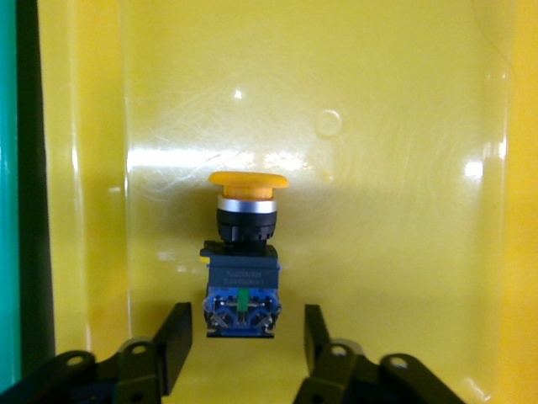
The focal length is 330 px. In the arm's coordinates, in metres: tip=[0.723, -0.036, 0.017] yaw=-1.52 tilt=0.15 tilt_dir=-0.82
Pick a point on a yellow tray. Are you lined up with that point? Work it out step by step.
Yellow tray: pixel (374, 103)
Where the gripper would land: (249, 321)
Error right in the picture ≈ 0.072 m
Error up in the picture ≈ 0.114 m
Picture right, in the arm's axes = (cos(yaw), sin(yaw)) = (cos(-1.52), sin(-1.52)) = (0.051, -0.999)
Picture up, in the arm's axes = (-sin(yaw), cos(yaw)) = (0.999, 0.051)
Move = error right × picture right + error up × picture up = 0.072 × (0.051, -0.999) + 0.114 × (0.999, 0.051) = (0.118, -0.066) m
New position = tip + move = (0.723, -0.036) + (0.118, -0.066) = (0.841, -0.102) m
Distance to move = √(0.118² + (-0.066)²) = 0.135 m
Lined up (within 0.02 m)? 0.135 ≥ 0.02, so no
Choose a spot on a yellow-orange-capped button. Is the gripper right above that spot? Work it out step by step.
Yellow-orange-capped button: pixel (241, 185)
Where the gripper would land: (249, 321)
Error right in the picture ≈ -0.004 m
Error up in the picture ≈ 0.068 m
Picture right, in the arm's axes = (cos(yaw), sin(yaw)) = (cos(-1.52), sin(-1.52)) = (0.051, -0.999)
Picture up, in the arm's axes = (-sin(yaw), cos(yaw)) = (0.999, 0.051)
Move = error right × picture right + error up × picture up = -0.004 × (0.051, -0.999) + 0.068 × (0.999, 0.051) = (0.068, 0.007) m
New position = tip + move = (0.723, -0.036) + (0.068, 0.007) = (0.791, -0.029) m
Distance to move = √(0.068² + 0.007²) = 0.068 m
Lined up (within 0.02 m)? 0.068 ≥ 0.02, so no
